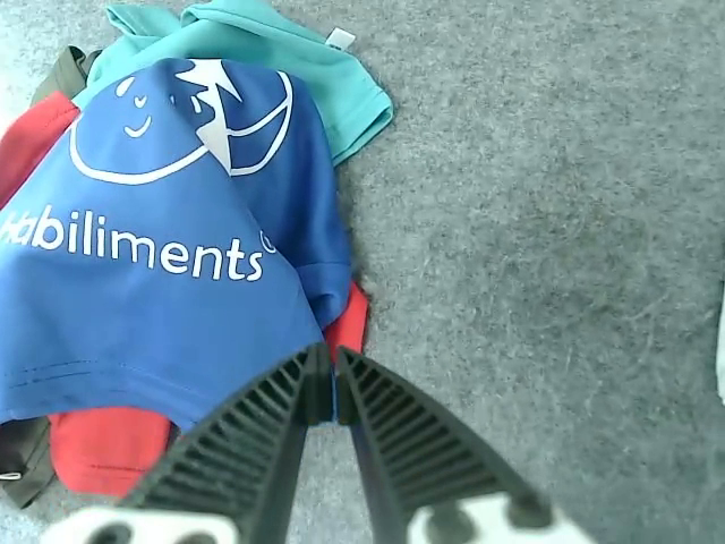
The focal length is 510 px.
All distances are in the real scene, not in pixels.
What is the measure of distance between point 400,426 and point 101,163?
0.644 ft

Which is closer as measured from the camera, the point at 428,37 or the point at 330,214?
the point at 330,214

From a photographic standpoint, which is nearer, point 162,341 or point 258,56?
point 162,341

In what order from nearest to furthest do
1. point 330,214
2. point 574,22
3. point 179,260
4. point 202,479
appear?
point 202,479, point 179,260, point 330,214, point 574,22

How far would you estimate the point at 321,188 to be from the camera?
290mm

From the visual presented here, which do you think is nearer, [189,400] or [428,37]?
[189,400]

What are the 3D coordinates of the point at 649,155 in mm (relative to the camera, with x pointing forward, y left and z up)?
(296, -167, 68)

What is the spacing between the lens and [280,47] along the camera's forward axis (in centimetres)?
30.5

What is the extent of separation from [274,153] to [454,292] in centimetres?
12.8

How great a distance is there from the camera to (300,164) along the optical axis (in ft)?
0.93

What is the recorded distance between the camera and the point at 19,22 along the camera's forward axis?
1.310 ft

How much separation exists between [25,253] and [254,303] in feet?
0.33

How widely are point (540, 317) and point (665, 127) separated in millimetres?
135

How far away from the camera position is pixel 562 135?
307 millimetres

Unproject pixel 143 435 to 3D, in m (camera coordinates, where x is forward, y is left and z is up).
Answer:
(0.284, 0.120, -0.090)

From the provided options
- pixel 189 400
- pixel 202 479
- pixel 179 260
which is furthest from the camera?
pixel 189 400

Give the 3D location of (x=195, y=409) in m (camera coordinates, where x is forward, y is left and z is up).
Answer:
(0.249, 0.080, -0.066)

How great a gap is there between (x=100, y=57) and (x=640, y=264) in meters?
0.35

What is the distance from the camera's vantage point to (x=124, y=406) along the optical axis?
0.26 m

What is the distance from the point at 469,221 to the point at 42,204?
22.1 cm

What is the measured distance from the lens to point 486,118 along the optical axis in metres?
0.32

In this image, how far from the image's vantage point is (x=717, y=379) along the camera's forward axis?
264 mm

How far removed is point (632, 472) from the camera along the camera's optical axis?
0.859 feet
